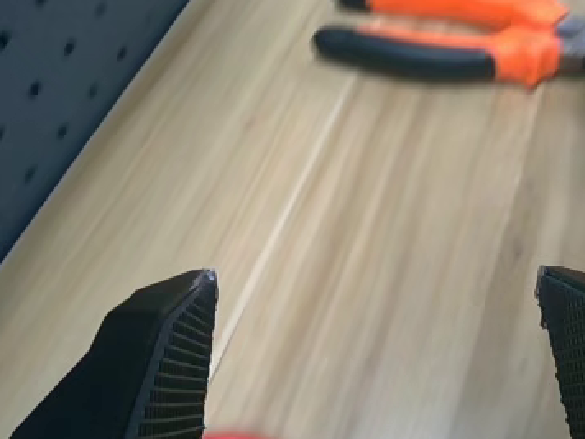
Depth to the surface at 102,130, please.
a. 28.4 centimeters b. 14.9 centimeters
a. 28.4 centimeters
Checking: how far is the surface at 574,188 from my camera right now?
a. 23.2 centimeters b. 47.6 centimeters
a. 23.2 centimeters
From the camera's point of view, how much farther is the surface at 424,178 than the surface at 390,347?
a. 3.4 centimeters b. 6.8 centimeters
a. 3.4 centimeters
How far from the surface at 390,347 is the surface at 102,130?
a. 15.7 centimeters b. 9.5 centimeters
a. 15.7 centimeters
I'd like the distance from the camera to the surface at 416,300.
a. 31.3 centimeters b. 15.3 centimeters c. 21.9 centimeters
c. 21.9 centimeters
